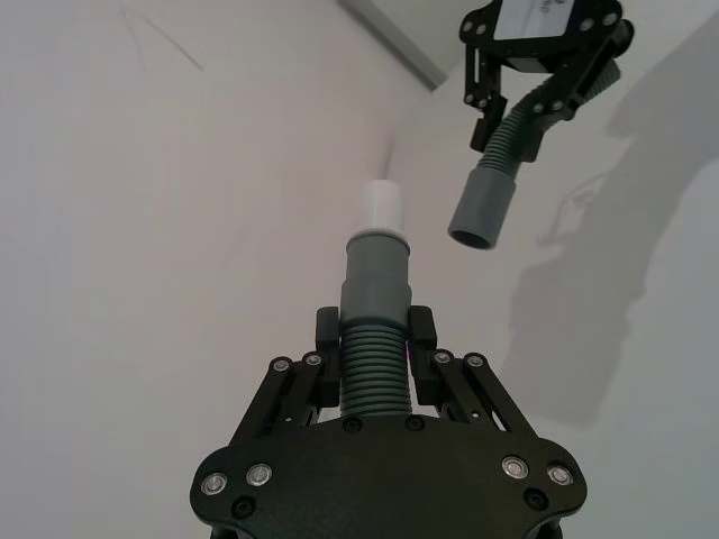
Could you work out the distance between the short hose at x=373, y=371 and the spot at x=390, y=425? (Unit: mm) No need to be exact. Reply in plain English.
The direct distance between the short hose at x=373, y=371 and the spot at x=390, y=425 works out to 40 millimeters.
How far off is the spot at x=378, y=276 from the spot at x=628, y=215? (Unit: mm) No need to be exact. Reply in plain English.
The straight-line distance between the spot at x=628, y=215 and the spot at x=378, y=276 is 255 millimeters.
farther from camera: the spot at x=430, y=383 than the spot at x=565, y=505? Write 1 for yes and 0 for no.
1
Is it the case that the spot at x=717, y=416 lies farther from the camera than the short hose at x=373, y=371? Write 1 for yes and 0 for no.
1
